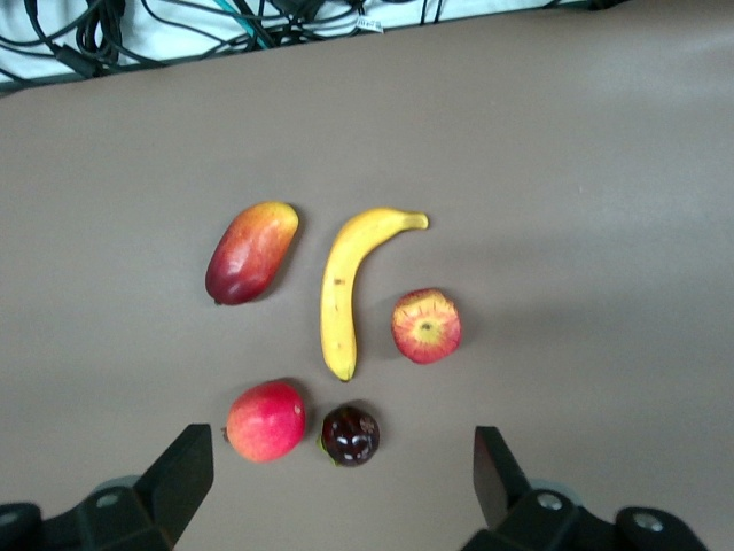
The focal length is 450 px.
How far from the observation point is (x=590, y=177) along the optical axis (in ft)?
1.519

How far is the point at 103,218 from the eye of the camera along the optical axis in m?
0.495

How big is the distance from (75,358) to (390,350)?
0.360m

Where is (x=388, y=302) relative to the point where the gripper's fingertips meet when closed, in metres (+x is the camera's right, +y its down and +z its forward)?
(0.029, -0.038, 0.318)

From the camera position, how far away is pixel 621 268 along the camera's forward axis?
1.526ft

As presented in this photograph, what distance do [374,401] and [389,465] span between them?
0.243ft

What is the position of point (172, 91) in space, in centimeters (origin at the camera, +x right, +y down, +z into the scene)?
(-21.8, -20.8, 48.5)

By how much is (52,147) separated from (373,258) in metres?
0.382

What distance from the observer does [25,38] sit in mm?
489

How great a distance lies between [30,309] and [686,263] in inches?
28.45

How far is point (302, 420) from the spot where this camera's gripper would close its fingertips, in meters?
0.304

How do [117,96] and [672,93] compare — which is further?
[117,96]

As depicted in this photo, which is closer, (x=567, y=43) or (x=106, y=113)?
(x=567, y=43)

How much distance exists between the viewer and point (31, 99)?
494 millimetres

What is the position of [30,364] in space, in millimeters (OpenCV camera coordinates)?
(-392, 97, 507)

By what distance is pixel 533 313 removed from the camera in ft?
1.552

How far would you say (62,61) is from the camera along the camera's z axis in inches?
18.91

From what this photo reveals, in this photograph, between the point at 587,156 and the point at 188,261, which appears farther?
the point at 188,261

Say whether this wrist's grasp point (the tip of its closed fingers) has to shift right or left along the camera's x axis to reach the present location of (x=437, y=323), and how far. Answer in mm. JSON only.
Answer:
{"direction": "right", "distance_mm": 73}

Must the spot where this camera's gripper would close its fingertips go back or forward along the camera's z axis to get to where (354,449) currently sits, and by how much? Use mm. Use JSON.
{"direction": "forward", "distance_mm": 276}

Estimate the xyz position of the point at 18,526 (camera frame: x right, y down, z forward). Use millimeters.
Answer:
(-75, 52, 94)

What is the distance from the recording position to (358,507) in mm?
495

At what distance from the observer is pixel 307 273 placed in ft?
1.593

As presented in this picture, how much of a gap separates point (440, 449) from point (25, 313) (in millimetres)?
495

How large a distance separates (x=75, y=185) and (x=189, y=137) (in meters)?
0.143
